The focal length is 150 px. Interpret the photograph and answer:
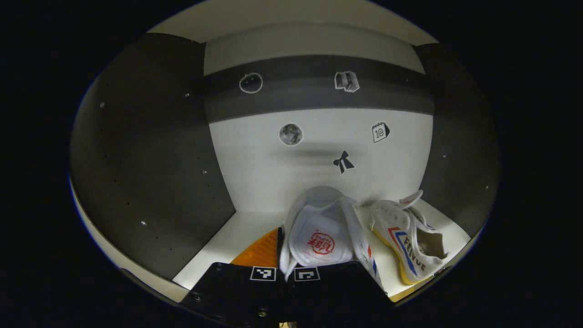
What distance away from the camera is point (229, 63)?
0.192 meters

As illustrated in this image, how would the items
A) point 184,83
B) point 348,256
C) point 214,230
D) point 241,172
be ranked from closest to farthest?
point 348,256
point 184,83
point 214,230
point 241,172

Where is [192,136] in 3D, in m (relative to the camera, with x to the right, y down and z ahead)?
(-0.160, -0.055, 0.195)

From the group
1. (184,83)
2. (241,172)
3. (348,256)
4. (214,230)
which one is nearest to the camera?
(348,256)

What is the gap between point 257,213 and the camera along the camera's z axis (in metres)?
0.310

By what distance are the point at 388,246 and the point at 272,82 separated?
345mm

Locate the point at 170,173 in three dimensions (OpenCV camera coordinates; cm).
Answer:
(-15.8, 1.1, 14.3)

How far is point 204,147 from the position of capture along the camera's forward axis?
0.753ft

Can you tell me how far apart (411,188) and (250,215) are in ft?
1.272

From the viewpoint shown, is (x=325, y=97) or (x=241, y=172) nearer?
(x=325, y=97)

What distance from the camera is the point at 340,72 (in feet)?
0.610

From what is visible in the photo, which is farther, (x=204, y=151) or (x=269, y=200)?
(x=269, y=200)

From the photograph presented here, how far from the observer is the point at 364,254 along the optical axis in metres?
0.087

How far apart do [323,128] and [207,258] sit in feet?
0.999

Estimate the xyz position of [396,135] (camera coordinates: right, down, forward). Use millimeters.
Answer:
(198, -66, 215)

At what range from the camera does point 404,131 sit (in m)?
0.210

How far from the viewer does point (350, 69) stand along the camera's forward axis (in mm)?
180

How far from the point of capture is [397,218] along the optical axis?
0.140m

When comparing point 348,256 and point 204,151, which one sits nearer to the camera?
point 348,256

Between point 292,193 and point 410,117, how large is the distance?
297mm

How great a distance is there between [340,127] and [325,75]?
0.105 meters

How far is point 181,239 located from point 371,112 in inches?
14.51

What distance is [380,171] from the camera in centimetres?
24.8
